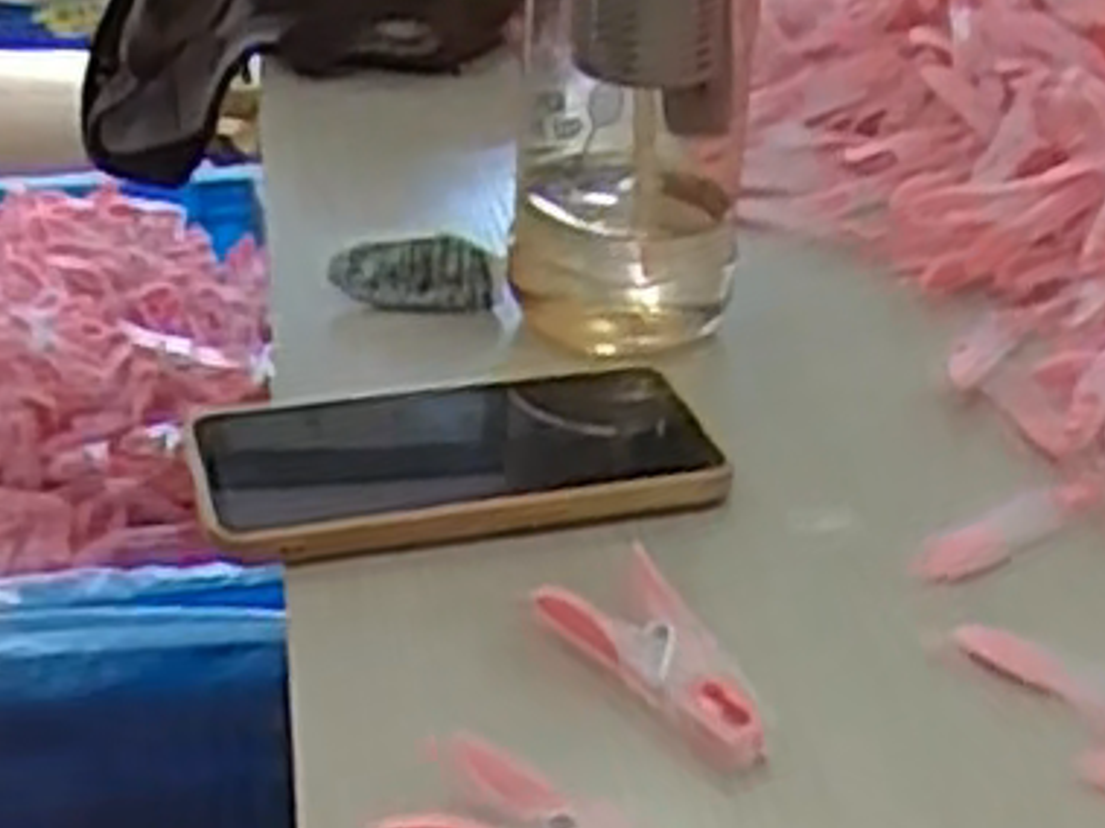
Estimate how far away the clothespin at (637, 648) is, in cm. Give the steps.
Edge pixels: (534, 592), (762, 758)
Actual size ≈ 7.3 cm
Size in the image = √((762 - 534)² + (758 - 592)²) = 282 px
Focal length ≈ 1800 px
Depth = focal length × actual size / size in the image = 1800 × 7.3 / 282 = 46.6 cm
